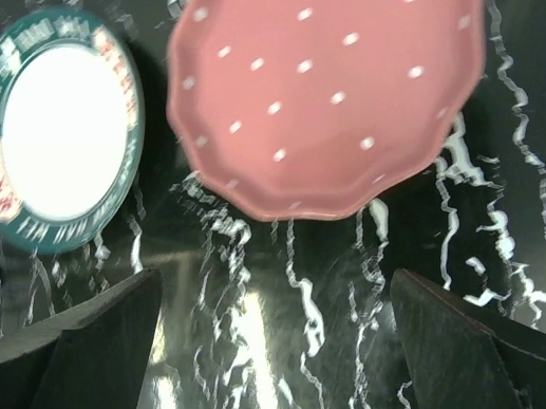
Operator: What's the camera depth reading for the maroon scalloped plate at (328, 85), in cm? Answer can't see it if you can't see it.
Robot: 25.0 centimetres
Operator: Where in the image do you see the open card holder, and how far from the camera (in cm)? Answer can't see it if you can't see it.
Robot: can't see it
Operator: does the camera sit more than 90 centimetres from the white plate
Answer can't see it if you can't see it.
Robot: no
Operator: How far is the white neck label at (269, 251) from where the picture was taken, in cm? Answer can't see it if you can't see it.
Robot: can't see it
